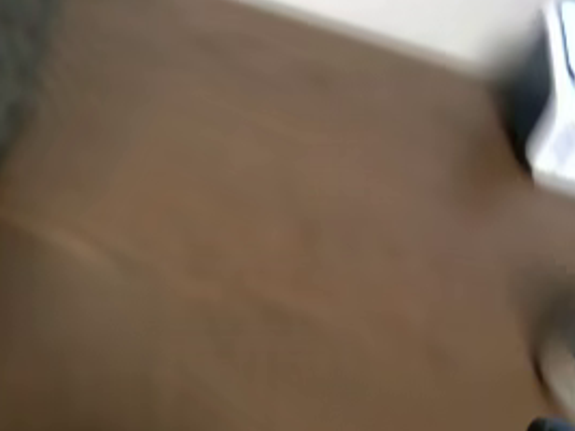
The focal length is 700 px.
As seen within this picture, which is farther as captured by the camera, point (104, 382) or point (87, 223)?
point (87, 223)

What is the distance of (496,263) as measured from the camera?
0.441 m

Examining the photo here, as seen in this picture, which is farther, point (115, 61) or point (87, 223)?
point (115, 61)

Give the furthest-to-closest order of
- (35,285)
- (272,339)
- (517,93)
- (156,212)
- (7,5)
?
(517,93) → (156,212) → (272,339) → (35,285) → (7,5)

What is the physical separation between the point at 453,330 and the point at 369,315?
0.047m

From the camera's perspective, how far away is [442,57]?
63.9 centimetres

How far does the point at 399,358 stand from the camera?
1.169 ft

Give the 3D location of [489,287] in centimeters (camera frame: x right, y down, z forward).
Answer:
(11.2, 4.1, 42.1)

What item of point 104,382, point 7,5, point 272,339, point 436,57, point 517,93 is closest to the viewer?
point 7,5

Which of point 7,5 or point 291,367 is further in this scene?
point 291,367

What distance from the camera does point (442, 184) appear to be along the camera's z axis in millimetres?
486

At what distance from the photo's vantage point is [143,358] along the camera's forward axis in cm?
30.1

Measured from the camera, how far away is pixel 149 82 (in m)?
0.457

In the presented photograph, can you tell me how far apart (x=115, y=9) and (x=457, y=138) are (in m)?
0.273

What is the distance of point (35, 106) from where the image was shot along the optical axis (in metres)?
0.400

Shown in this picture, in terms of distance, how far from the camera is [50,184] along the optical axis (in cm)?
35.8

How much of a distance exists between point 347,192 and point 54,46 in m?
0.217

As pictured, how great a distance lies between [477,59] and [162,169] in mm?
358

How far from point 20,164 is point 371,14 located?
1.208 feet

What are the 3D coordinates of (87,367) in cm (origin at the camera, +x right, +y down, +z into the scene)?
(-8.5, 6.4, 28.8)

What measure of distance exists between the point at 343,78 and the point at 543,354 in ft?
0.846

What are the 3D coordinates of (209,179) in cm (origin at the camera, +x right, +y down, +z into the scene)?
(-4.6, -2.1, 40.6)

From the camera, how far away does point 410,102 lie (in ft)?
1.832
